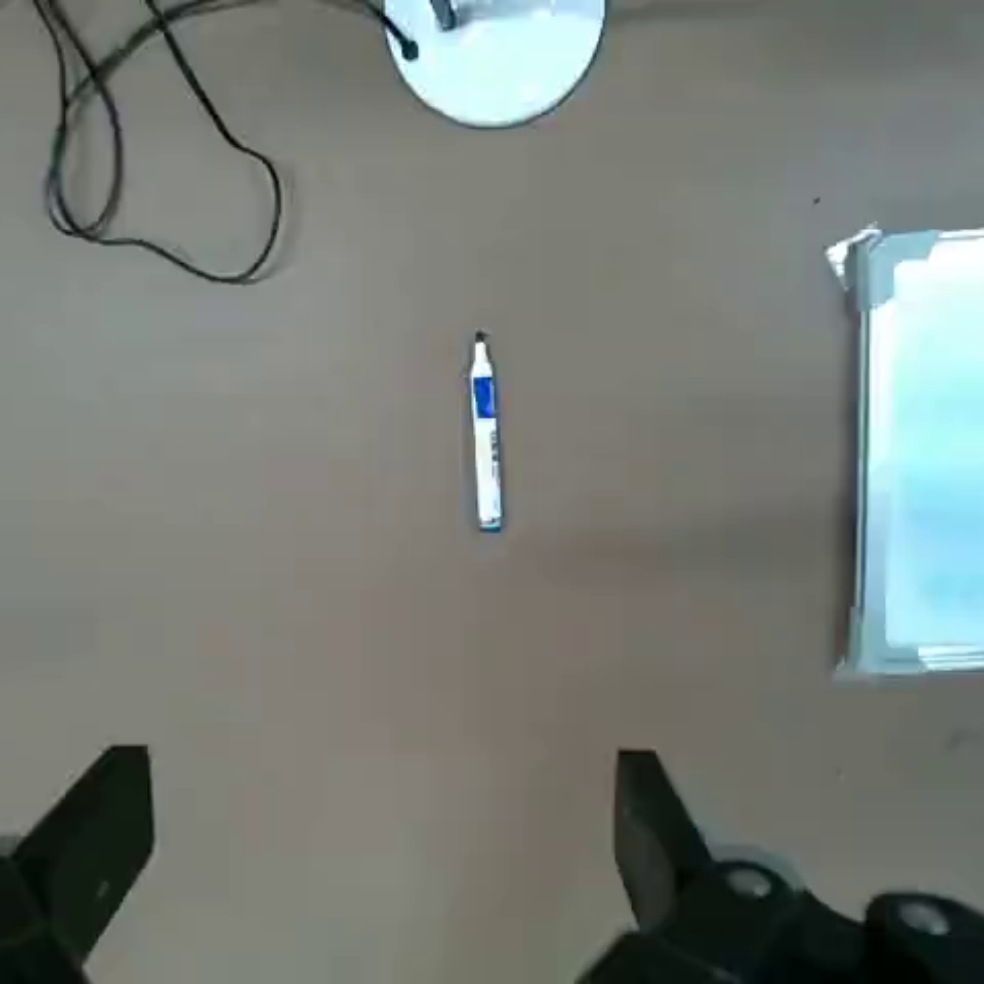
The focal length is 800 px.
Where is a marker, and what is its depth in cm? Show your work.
Pixel: (482, 374)
Edges: (479, 333), (491, 529)
Span in pixels = sqrt((491 - 479)**2 + (529 - 333)**2) = 196 px
Real span ~ 13.6 cm
Depth = focal length * real span / span in pixels = 800 * 13.6 / 196 = 55.5 cm
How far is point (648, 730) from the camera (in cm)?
58.2
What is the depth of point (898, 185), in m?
0.510
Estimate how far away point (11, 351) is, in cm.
56.9
